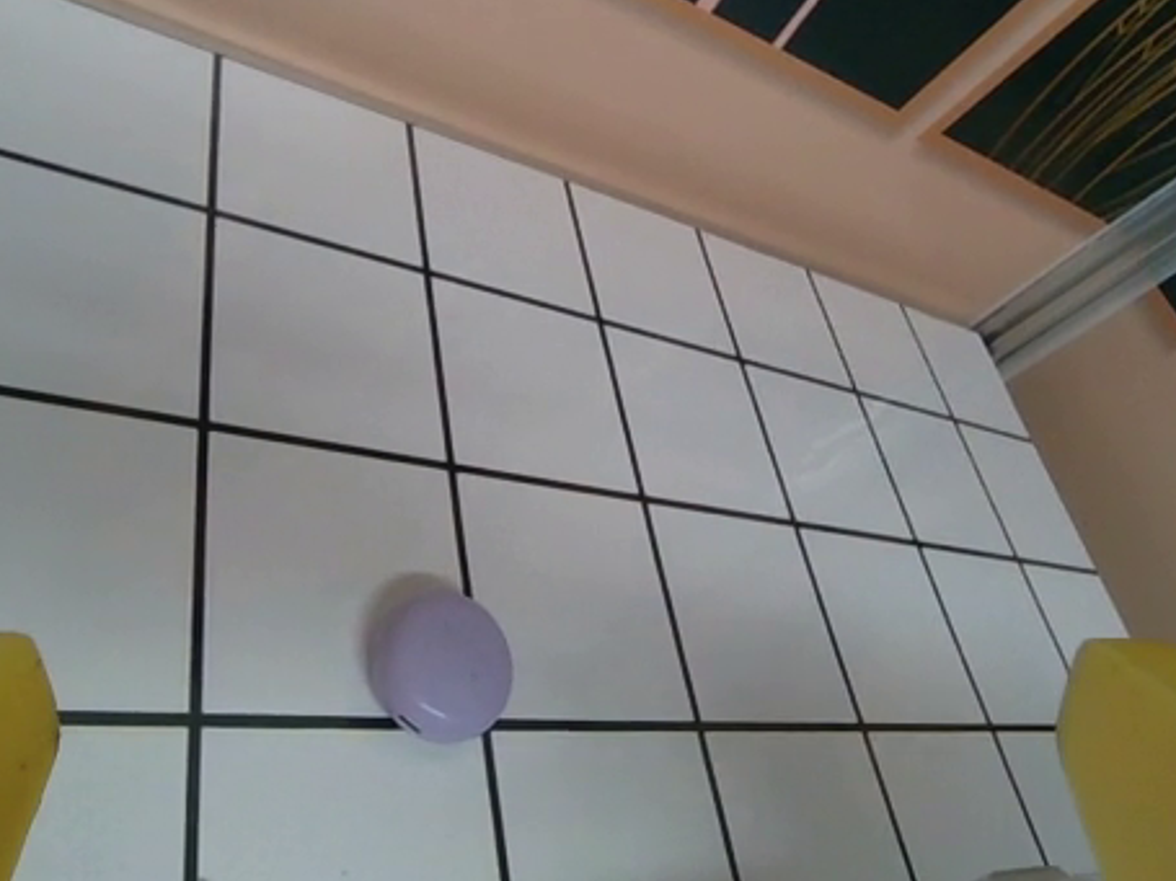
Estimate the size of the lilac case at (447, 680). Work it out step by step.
Real size: about 4.8 cm
Endpoints: (408, 602), (475, 736)
Apparent size = sqrt((475 - 408)^2 + (736 - 602)^2) = 150 px
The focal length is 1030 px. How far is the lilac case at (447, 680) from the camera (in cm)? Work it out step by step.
Depth = focal length * real size / apparent size = 1030 * 4.8 / 150 = 33.0 cm
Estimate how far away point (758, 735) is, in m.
0.42
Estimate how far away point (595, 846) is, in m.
0.35
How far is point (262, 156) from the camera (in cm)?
44.9
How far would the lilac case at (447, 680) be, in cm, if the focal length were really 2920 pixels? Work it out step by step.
Depth = focal length * real size / apparent size = 2920 * 4.8 / 150 = 93.4 cm
